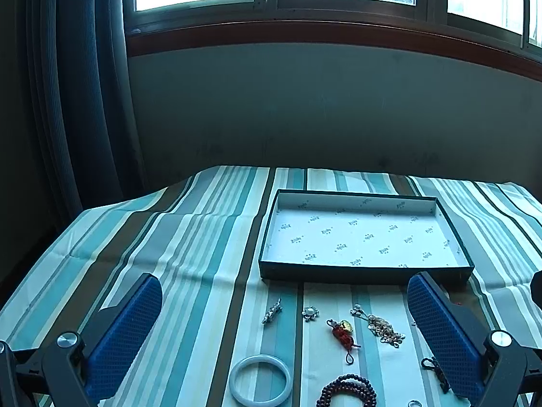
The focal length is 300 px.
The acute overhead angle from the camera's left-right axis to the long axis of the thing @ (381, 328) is 53°.
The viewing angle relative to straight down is 58°.
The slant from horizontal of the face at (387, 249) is 0°.
